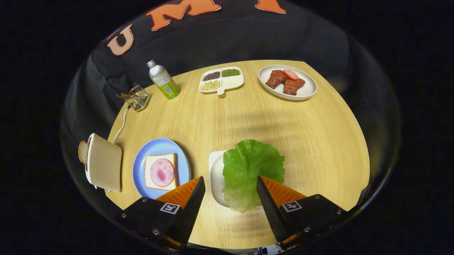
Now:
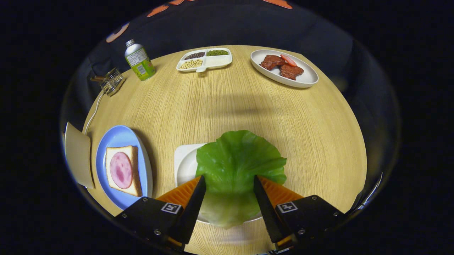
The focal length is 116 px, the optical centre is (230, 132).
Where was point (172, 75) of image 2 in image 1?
[196, 96]
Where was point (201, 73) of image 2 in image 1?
[221, 95]
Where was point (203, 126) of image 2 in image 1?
[228, 138]
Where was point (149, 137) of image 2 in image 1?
[186, 146]
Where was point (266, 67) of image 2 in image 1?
[272, 85]
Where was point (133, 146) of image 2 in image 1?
[174, 153]
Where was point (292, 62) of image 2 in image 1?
[294, 75]
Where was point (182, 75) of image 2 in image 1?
[205, 96]
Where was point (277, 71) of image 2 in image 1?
[281, 86]
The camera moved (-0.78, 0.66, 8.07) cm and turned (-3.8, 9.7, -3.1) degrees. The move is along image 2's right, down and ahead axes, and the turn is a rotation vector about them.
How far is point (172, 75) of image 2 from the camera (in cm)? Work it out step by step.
Match in image 1: (196, 96)
Lens distortion: too large to triangulate
Depth by eye ≈ 26.8 cm
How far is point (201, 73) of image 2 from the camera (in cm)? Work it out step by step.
Match in image 1: (221, 95)
Lens distortion: too large to triangulate
Depth by eye ≈ 25.9 cm
